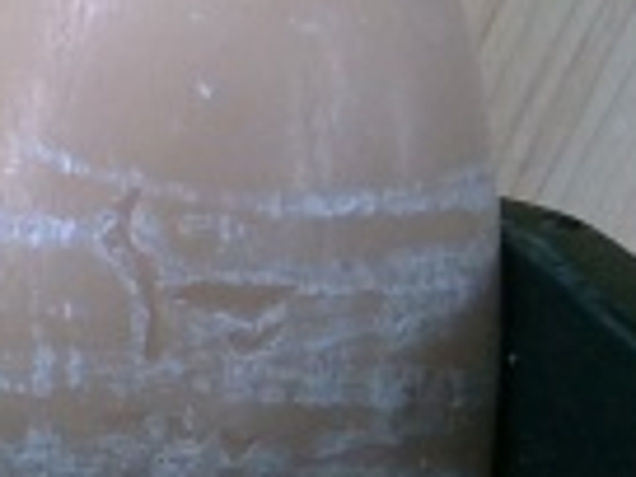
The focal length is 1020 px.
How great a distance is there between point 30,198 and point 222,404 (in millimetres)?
19

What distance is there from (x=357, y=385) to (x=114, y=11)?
31 millimetres

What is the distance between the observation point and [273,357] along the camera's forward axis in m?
0.070

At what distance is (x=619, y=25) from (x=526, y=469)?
118 millimetres

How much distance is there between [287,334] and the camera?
0.231 ft

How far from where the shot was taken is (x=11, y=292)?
66 mm

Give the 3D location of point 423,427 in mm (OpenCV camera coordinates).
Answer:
(7, 14, 77)

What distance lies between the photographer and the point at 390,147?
0.241 feet

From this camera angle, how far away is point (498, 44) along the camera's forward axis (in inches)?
7.24

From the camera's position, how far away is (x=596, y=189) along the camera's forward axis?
18.8 centimetres

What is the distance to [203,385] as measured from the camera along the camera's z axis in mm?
69

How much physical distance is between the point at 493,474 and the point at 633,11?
0.118 metres

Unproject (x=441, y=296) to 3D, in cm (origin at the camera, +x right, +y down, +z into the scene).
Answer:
(0.8, 0.4, 7.7)

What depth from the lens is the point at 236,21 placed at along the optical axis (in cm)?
6.9

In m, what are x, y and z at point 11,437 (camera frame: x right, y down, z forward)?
(-0.021, 0.014, 0.068)

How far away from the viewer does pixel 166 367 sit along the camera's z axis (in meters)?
0.068

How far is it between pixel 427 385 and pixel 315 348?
10 mm
